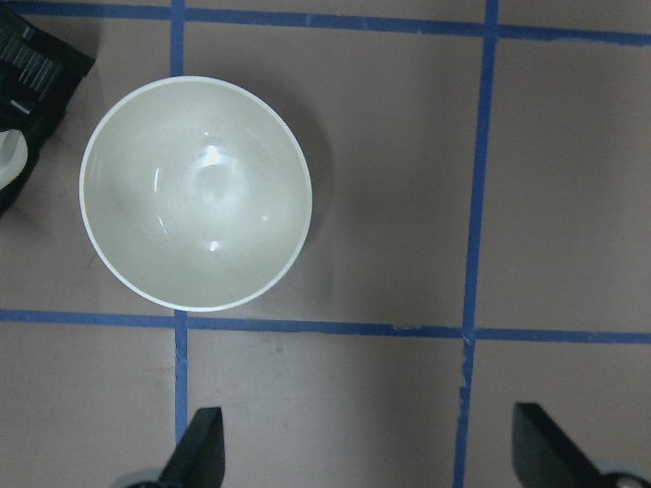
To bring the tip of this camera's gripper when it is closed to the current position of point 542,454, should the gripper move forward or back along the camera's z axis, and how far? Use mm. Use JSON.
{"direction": "back", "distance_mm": 37}

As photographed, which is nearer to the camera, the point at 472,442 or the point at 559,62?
the point at 559,62

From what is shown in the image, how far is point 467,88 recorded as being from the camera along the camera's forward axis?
1.211ft

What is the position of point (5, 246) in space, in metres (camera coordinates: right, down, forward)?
(-0.262, 0.000, 0.381)

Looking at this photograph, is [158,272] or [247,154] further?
[247,154]

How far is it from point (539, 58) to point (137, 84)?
313 millimetres

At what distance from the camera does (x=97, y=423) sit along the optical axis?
40.3 centimetres

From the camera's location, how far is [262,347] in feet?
1.30

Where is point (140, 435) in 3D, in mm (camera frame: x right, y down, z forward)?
(-161, 163, 405)

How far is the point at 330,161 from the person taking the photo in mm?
377

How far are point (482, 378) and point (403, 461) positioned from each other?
0.10 m

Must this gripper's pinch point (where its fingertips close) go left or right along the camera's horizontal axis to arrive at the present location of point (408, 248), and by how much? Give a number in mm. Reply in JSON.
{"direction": "right", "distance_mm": 53}

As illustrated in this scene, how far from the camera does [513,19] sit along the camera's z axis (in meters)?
0.36

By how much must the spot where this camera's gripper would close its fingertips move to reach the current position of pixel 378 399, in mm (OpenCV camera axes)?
(31, 74, 244)

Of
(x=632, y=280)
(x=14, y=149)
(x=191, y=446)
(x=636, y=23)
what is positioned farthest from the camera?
(x=632, y=280)

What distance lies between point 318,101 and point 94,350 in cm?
27.7

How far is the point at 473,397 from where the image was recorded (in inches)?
15.96

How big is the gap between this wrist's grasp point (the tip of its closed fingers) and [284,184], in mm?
223

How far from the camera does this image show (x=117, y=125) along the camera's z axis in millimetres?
308

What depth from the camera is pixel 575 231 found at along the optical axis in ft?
1.27

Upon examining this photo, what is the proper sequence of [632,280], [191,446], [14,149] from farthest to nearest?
1. [632,280]
2. [14,149]
3. [191,446]

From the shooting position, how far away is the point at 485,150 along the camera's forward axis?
1.234ft

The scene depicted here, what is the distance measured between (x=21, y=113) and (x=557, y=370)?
0.47m

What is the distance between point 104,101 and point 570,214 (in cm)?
38.2

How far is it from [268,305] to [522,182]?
230 millimetres

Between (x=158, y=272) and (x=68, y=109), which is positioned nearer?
(x=158, y=272)

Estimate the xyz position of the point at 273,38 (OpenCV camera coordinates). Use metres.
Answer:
(-0.042, -0.160, 0.362)
